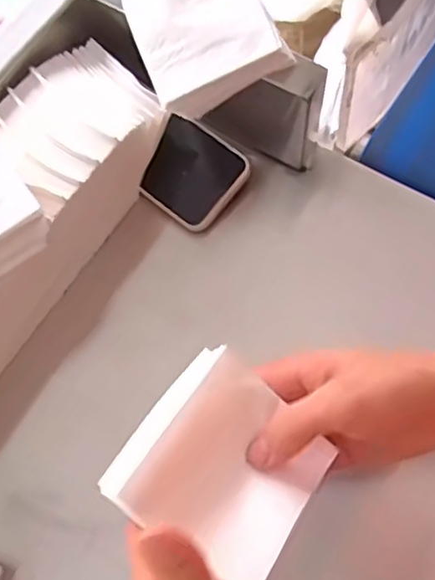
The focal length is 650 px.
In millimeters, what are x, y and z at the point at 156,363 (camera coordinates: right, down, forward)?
(-46, 55, 493)

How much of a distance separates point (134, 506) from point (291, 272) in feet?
0.81

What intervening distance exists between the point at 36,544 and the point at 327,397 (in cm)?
25.2

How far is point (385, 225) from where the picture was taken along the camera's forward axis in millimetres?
513

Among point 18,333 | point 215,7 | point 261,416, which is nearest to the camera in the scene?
point 261,416

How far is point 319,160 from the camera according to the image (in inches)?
21.36

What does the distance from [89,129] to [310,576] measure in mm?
428

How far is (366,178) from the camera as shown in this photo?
0.53 m

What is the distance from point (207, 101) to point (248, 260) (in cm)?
12.9

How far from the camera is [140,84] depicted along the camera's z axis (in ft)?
1.62

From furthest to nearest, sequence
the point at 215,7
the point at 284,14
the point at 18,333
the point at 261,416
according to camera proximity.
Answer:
the point at 284,14
the point at 18,333
the point at 215,7
the point at 261,416

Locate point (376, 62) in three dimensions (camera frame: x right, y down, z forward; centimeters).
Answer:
(11.2, -16.0, 44.8)

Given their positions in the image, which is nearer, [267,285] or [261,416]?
[261,416]

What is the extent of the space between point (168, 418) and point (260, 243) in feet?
0.69

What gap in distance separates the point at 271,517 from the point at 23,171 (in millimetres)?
275

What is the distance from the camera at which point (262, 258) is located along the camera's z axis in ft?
1.70

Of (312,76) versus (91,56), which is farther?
(91,56)

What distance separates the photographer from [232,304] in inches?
20.05

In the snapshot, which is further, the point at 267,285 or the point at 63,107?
the point at 267,285

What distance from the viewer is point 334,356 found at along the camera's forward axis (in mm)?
357

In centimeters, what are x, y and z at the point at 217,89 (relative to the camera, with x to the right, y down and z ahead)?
(0.0, -13.9, 44.7)

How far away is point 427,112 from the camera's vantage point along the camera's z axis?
34.62 inches

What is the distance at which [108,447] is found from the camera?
1.565 feet
